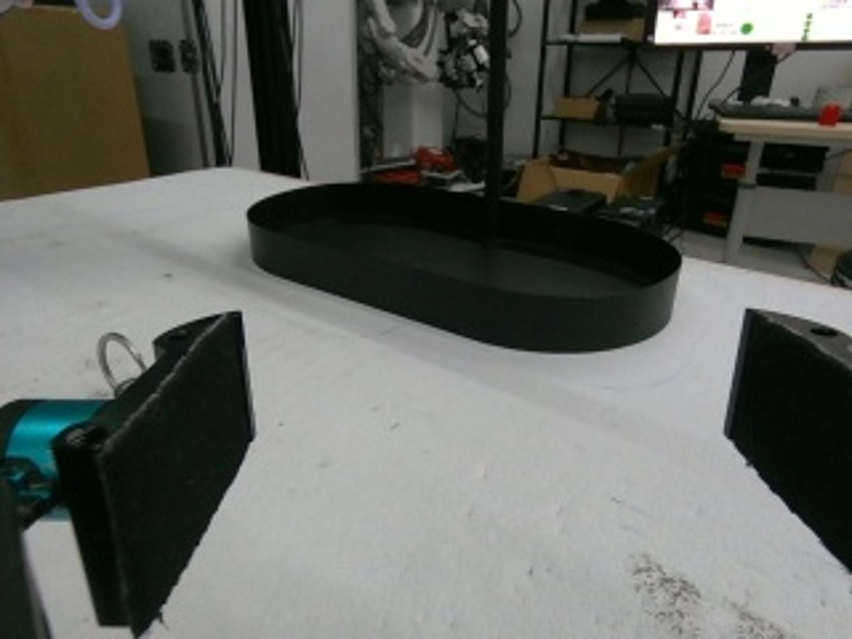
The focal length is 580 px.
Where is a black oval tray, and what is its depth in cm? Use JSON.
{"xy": [464, 262], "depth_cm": 39.1}
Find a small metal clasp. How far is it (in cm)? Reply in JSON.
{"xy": [118, 358], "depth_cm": 27.0}
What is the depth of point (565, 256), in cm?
39.6
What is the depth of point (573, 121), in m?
3.005
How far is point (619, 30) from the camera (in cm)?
279.8
